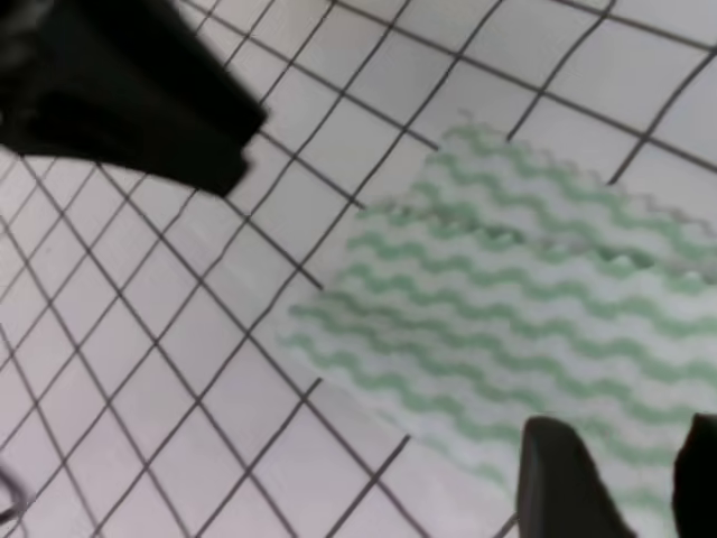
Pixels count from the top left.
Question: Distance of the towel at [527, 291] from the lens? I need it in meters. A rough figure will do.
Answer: Around 0.24 m.

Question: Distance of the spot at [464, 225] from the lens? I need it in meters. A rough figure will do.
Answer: Around 0.27 m.

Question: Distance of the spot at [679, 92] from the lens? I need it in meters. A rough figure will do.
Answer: Around 0.24 m.

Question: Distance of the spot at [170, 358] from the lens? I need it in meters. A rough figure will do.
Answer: Around 0.33 m.

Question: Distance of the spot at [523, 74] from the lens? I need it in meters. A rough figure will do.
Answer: Around 0.28 m.

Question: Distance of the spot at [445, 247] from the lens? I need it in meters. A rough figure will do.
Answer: Around 0.27 m.

